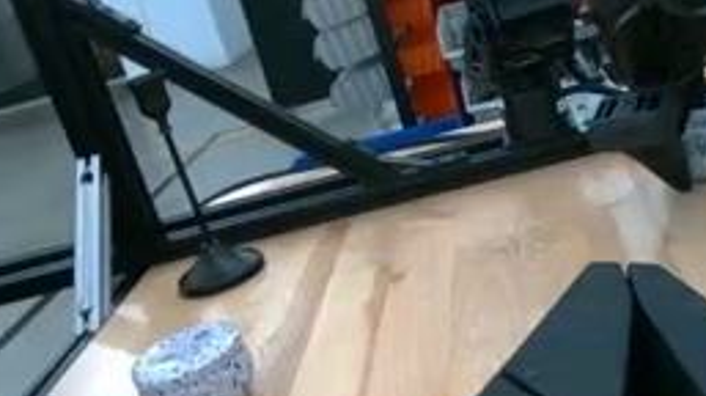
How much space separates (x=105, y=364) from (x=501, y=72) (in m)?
0.37

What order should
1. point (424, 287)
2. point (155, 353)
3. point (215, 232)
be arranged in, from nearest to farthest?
1. point (155, 353)
2. point (424, 287)
3. point (215, 232)

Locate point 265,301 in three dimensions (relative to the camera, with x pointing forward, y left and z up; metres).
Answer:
(0.681, 0.060, -0.074)

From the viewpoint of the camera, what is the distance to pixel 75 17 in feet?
2.48

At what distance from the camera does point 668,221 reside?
1.888 feet

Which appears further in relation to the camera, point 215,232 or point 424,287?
point 215,232

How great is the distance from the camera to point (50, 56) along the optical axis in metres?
0.77

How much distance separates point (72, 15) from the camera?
756 millimetres

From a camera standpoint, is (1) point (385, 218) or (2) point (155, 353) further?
(1) point (385, 218)

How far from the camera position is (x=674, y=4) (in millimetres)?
470

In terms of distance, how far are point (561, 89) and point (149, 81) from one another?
332mm

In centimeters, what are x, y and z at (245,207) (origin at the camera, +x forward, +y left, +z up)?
(84.7, 9.2, -0.8)

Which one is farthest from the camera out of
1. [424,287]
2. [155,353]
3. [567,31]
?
[567,31]

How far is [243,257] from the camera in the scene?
2.465 feet

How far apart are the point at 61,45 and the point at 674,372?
74.7cm

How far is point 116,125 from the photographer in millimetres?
791

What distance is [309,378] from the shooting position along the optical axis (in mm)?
546

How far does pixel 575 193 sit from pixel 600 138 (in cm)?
12.5

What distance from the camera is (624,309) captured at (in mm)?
88

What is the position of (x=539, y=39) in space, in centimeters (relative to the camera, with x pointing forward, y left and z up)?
(71.0, -15.3, 12.9)

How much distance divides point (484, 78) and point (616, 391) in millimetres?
684

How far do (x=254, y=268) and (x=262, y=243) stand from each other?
6.9 cm
